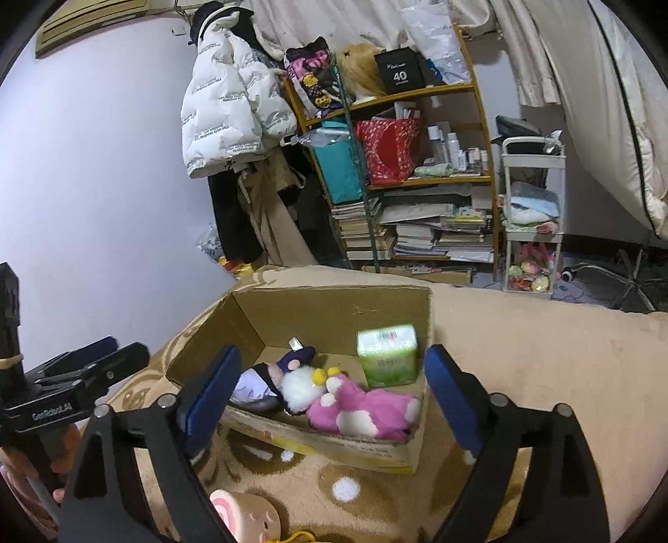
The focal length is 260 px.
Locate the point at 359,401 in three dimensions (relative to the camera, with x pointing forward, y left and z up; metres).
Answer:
(0.199, -0.023, -0.105)

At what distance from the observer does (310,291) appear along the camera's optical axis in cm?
26.9

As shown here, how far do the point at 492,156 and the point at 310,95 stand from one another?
689mm

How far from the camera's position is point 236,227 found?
3.519 ft

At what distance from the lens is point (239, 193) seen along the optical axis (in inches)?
40.49

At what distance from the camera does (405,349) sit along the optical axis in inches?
8.41

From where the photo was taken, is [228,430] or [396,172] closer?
[228,430]

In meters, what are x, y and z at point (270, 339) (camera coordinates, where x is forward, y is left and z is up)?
(0.353, 0.089, -0.089)

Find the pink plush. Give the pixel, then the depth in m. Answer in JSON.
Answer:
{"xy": [368, 412], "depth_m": 0.189}

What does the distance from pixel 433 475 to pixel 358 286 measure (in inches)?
7.88

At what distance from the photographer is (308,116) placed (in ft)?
2.90

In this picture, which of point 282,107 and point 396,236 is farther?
point 396,236

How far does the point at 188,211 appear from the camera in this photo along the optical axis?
1122mm

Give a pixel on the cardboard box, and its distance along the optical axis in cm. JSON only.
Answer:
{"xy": [334, 301], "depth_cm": 26.6}

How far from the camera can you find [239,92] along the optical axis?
2.308 feet

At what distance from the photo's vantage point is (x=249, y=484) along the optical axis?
0.661ft

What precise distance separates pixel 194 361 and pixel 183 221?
110.7 centimetres

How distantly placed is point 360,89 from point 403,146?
0.932ft

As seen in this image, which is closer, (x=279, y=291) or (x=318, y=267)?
(x=279, y=291)
